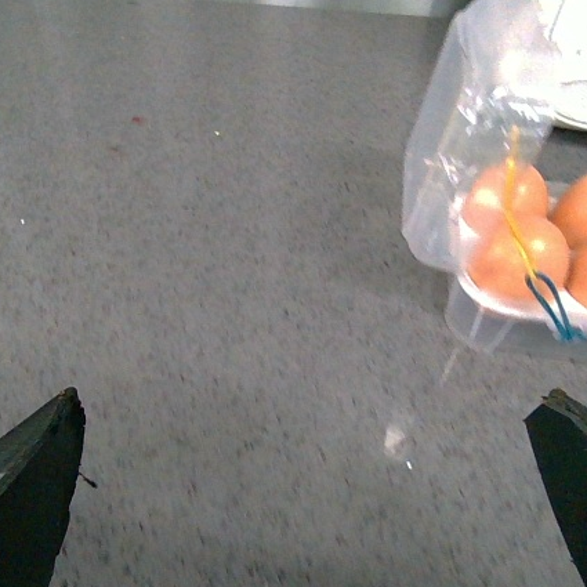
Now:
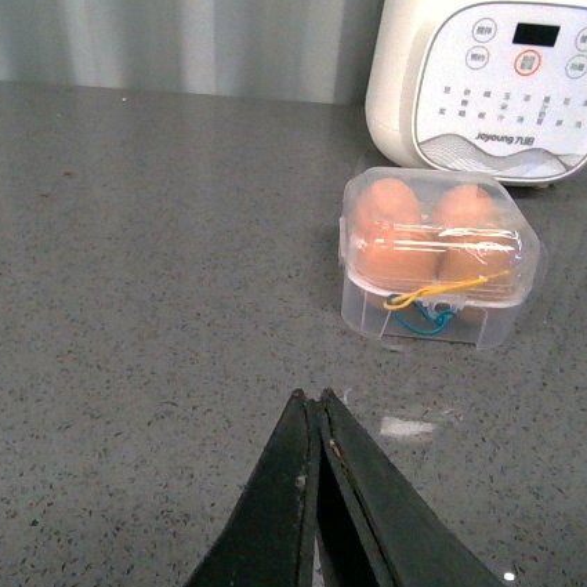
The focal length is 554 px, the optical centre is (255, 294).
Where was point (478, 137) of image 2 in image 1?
out of view
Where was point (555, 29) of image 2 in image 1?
out of view
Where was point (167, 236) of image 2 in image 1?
[248, 205]
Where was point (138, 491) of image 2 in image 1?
[231, 540]
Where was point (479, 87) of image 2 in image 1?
out of view
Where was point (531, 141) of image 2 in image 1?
out of view
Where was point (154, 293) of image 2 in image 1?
[236, 282]
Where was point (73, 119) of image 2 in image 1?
[139, 43]
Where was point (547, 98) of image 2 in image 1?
out of view
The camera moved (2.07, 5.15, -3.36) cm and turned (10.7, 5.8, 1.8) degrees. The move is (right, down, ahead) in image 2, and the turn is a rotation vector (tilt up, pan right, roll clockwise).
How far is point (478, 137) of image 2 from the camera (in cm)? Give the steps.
Match in image 1: out of view, so can't triangulate
Depth ≈ 44.6 cm
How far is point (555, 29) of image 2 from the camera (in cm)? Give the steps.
Match in image 1: out of view, so can't triangulate
Depth ≈ 39.8 cm
